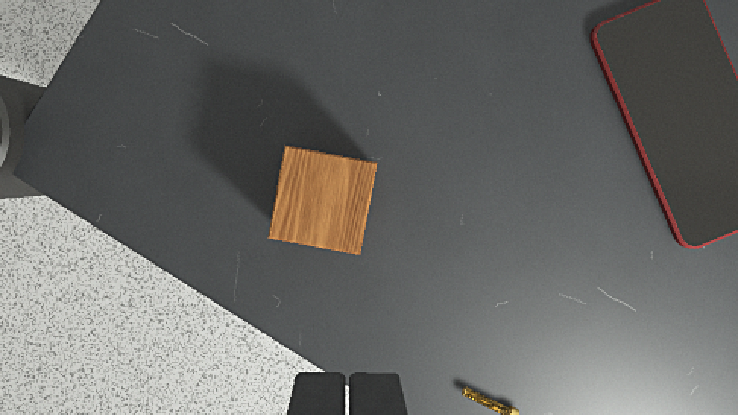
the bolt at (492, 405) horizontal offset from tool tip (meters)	0.09 right
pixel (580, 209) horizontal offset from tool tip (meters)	0.15 right
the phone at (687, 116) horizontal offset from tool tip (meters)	0.21 right
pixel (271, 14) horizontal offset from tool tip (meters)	0.05 left
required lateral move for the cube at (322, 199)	left
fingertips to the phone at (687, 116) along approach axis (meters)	0.25
